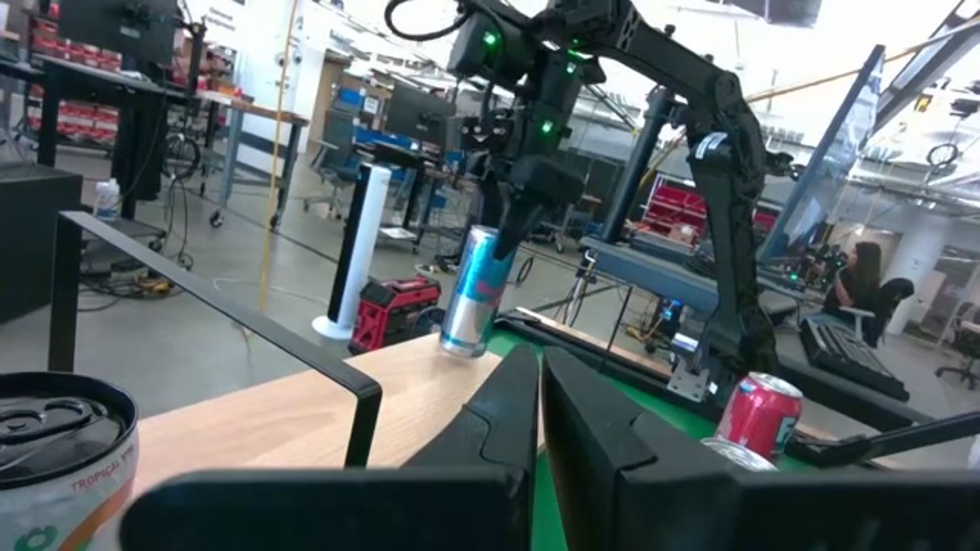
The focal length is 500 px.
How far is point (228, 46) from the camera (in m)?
4.090
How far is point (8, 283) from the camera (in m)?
1.736
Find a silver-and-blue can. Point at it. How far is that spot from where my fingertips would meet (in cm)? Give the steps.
Where the fingertips would meet: pixel (540, 366), depth ≈ 11.0 cm
Silver-and-blue can: pixel (481, 280), depth ≈ 50.6 cm
Ahead = object depth - fingertip depth = 50.6 - 11.0 = 39.6 cm
Right of the fingertips ≈ -2.3 cm
Down from the fingertips ≈ -1.8 cm
Straight-line distance = √(ahead² + right² + down²) = √(39.6² + (-2.3)² + (-1.8)²) = 39.7 cm
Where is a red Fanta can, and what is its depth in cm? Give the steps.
Position in the image: (763, 410)
Edges: (729, 399), (794, 427)
Span in pixels = √((794 - 729)² + (427 - 399)²) = 71 px
True span ≈ 7.1 cm
Distance = focal length × true span / span in pixels = 500 × 7.1 / 71 = 50.0 cm
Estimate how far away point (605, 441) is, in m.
0.065
